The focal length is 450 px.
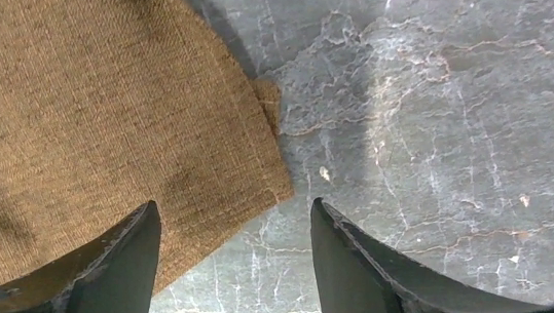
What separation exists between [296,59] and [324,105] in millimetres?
19

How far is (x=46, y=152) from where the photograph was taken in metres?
0.157

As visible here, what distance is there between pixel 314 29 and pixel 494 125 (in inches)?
2.81

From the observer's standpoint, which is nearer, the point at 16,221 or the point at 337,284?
the point at 337,284

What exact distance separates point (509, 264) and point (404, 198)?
49 mm

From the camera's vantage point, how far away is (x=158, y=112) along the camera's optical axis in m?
0.155

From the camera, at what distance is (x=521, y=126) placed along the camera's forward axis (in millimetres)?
161

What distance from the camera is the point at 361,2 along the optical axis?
15.1 centimetres

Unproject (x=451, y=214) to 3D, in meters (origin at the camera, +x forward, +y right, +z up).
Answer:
(0.172, 0.065, -0.022)

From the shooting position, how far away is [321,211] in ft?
0.453

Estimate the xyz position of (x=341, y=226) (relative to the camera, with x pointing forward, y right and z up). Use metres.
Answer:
(0.121, 0.017, -0.019)

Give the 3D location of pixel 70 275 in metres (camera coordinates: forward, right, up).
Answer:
(0.083, -0.040, -0.023)

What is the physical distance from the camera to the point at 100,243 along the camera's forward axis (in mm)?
102

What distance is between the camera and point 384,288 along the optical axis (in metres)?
0.081

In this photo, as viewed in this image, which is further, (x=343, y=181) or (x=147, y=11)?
(x=343, y=181)

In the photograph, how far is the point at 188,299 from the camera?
0.188 m

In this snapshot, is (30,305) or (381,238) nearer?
(30,305)

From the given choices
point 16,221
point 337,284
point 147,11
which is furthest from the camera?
point 16,221

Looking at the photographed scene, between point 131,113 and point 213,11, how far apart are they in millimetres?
46

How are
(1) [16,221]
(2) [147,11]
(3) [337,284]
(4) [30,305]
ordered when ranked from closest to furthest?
1. (4) [30,305]
2. (3) [337,284]
3. (2) [147,11]
4. (1) [16,221]

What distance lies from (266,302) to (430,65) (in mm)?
113

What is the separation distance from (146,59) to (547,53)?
0.133 meters

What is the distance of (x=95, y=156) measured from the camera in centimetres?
15.7
